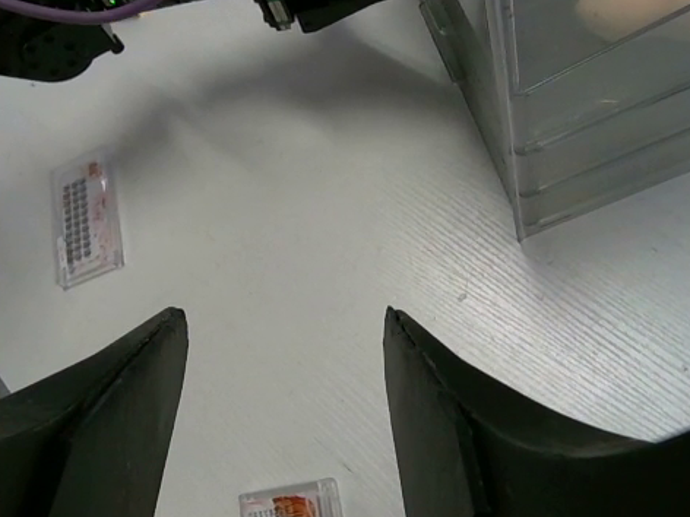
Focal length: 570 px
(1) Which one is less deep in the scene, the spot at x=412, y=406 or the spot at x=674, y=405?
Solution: the spot at x=412, y=406
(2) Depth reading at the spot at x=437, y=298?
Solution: 37.3 cm
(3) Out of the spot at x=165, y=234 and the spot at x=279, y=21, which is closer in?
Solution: the spot at x=279, y=21
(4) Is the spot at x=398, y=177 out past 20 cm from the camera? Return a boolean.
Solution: true
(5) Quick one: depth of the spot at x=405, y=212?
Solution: 39.9 cm
